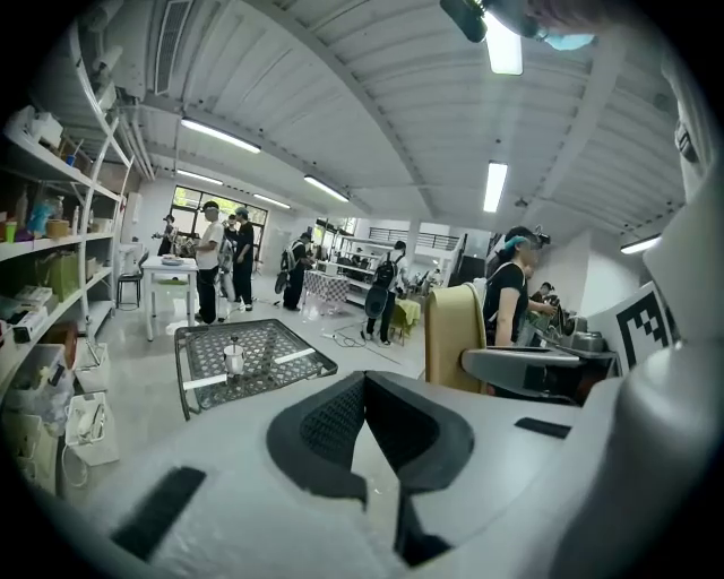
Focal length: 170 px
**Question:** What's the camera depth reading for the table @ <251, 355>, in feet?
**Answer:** 2.3 feet.

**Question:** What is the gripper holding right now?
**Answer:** The gripper isn't holding anything.

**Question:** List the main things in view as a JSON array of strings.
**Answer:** ["gripper", "shelves", "bins", "tables", "stool", "chair", "people", "backpacks", "ceiling lights", "windows", "black-and-white marker"]

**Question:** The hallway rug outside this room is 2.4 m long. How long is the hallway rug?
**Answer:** 2.4 m

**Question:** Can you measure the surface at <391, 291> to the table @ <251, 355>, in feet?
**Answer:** 6.5 feet.

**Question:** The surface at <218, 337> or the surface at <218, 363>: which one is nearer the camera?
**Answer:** The surface at <218, 363>.

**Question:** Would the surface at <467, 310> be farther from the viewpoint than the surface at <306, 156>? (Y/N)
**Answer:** N.

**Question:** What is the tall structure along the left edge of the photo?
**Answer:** It is a shelving unit filled with various items.

